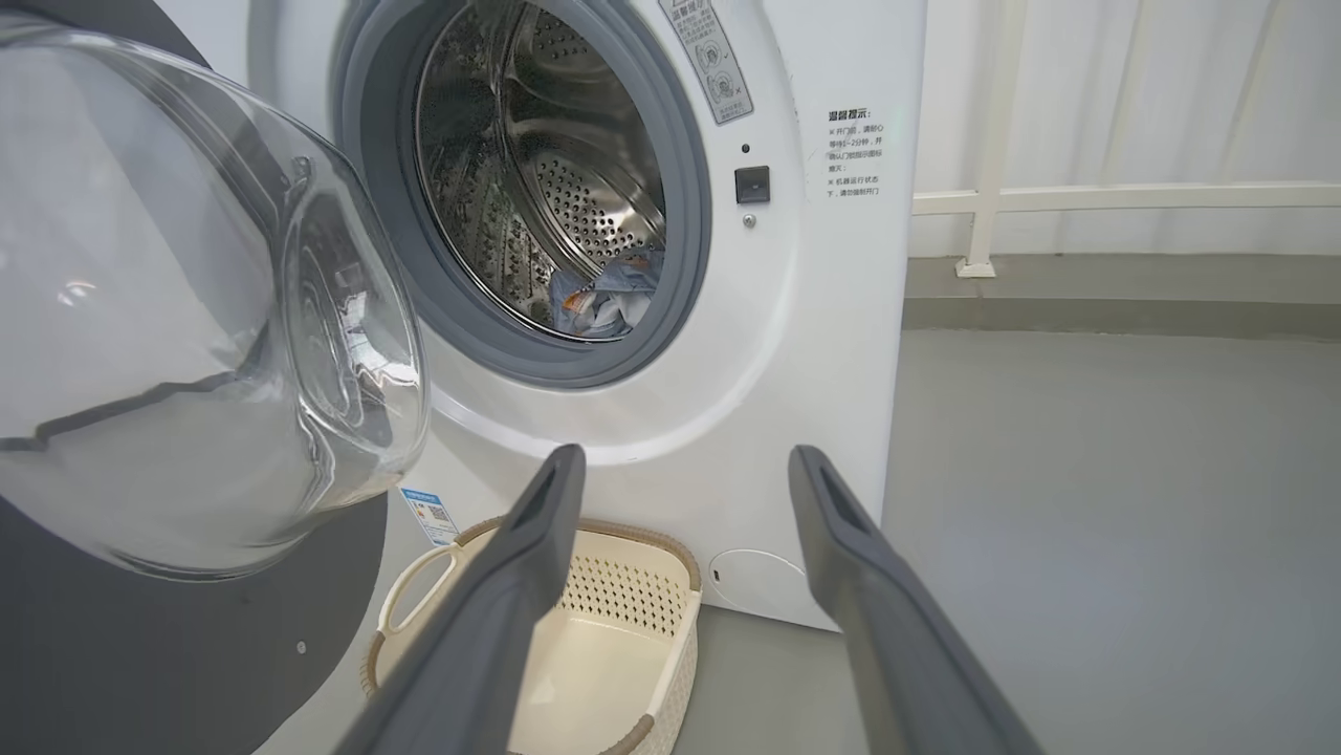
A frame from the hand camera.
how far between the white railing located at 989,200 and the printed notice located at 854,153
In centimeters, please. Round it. Approx. 75 centimeters.
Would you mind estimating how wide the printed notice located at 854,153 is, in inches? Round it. Approx. 1 inch.
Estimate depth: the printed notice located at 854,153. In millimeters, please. Approx. 277 millimeters.
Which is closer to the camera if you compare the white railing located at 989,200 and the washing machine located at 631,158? The washing machine.
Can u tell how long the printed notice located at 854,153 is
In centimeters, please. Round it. Approx. 4 centimeters.
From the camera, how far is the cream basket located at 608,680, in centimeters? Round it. Approx. 52 centimeters.
